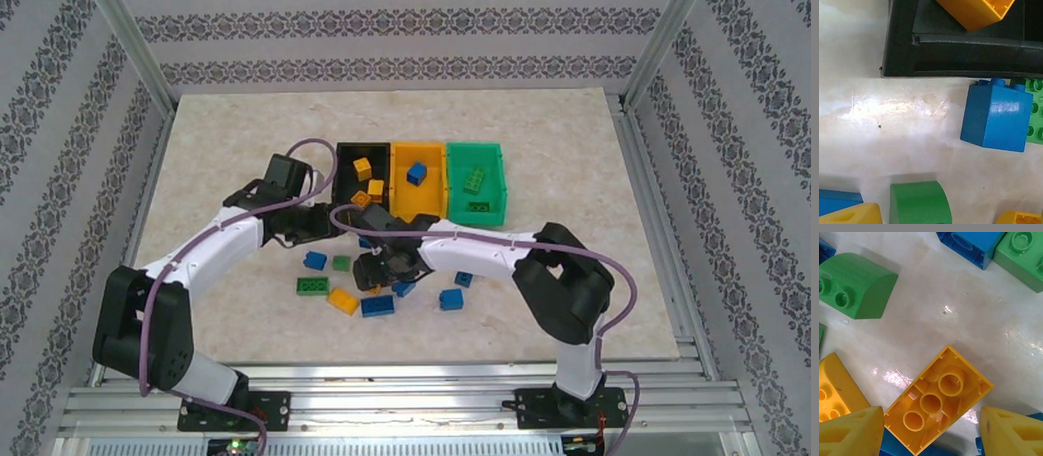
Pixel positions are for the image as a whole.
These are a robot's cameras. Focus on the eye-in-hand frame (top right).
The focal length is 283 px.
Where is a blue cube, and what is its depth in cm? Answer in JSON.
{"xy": [996, 114], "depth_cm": 17.2}
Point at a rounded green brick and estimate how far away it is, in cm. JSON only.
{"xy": [920, 214], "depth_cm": 16.2}
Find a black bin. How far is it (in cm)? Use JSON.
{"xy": [977, 56], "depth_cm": 15.6}
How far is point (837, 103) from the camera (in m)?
0.162
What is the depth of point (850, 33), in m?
0.163
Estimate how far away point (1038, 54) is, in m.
0.169
